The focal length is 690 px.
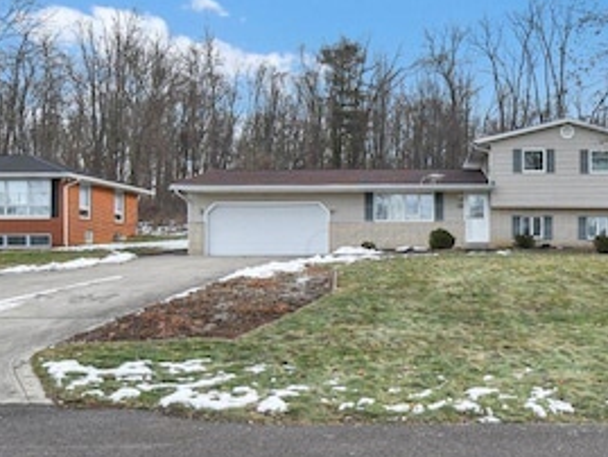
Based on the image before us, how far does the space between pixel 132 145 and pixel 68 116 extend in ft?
14.3

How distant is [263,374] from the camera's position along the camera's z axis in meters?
7.13

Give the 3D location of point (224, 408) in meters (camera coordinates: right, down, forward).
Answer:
(-0.63, 1.52, 6.01)

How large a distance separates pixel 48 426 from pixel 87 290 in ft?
31.4

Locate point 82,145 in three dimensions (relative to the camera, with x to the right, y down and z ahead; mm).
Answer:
(-14251, -5430, 50156)

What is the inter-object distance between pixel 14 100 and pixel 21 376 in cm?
4458

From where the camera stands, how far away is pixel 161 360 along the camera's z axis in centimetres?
788

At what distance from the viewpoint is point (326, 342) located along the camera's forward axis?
8599mm

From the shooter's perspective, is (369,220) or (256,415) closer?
(256,415)

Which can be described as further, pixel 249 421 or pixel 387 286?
pixel 387 286

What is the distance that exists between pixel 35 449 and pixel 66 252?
77.2 feet

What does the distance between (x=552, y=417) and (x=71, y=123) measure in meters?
48.6

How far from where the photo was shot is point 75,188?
32.6 metres

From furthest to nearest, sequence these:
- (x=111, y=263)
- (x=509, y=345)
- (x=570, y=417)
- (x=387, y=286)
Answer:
(x=111, y=263) → (x=387, y=286) → (x=509, y=345) → (x=570, y=417)

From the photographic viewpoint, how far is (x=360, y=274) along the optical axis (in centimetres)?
1562

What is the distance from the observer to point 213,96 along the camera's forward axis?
169 feet

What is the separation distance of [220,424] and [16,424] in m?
1.57

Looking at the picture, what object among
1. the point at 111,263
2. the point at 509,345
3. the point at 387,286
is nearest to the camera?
the point at 509,345

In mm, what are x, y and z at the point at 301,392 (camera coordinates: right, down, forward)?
(7, 1503, 6377)

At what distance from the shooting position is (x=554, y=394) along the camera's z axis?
5.94 m

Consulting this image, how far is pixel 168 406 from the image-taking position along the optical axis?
6171 mm

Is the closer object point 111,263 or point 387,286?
point 387,286

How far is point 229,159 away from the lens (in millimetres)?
51702
